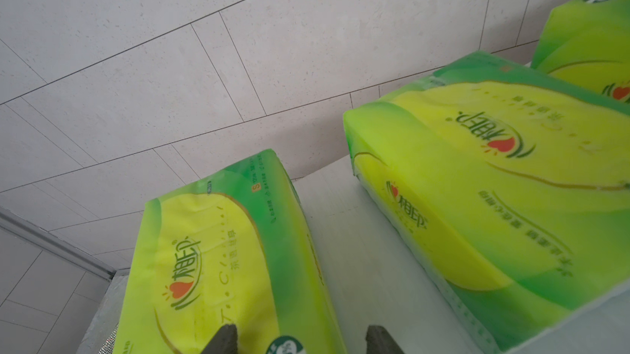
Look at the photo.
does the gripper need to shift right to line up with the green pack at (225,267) no
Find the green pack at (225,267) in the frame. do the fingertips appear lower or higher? lower
